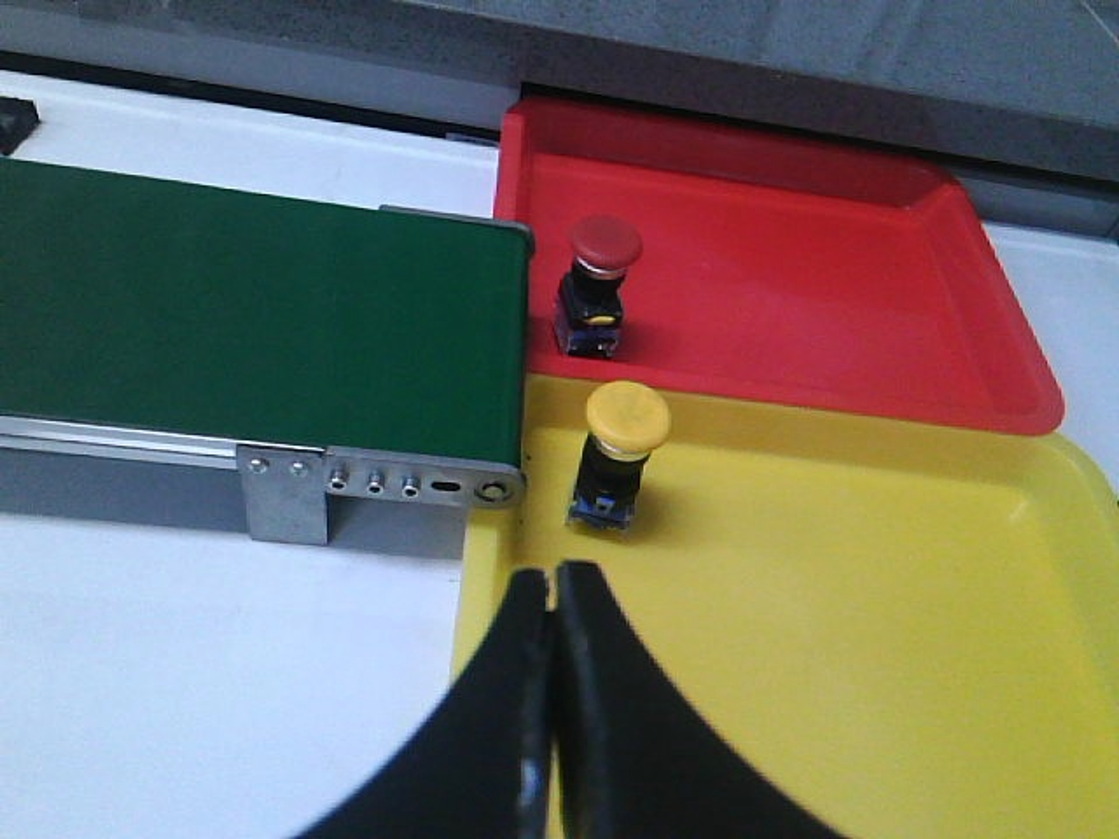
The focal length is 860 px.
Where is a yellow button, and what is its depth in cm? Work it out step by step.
Location: (626, 411)
Endpoints: (586, 417), (670, 417)
Span in pixels = 670 - 586 = 84 px
Physical span: about 3.6 cm
Distance from the camera = focal length * physical span / span in pixels = 860 * 3.6 / 84 = 36.9 cm
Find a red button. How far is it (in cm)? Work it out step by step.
Location: (604, 240)
Endpoints: (570, 242), (640, 242)
Span in pixels = 640 - 570 = 70 px
Physical span: about 3.6 cm
Distance from the camera = focal length * physical span / span in pixels = 860 * 3.6 / 70 = 44.2 cm
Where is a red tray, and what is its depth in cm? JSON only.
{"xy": [817, 275], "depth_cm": 56.7}
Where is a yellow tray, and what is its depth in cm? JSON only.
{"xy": [880, 598], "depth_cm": 41.3}
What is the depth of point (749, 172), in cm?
61.0
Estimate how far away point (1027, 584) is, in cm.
43.1
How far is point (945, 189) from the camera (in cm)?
60.6
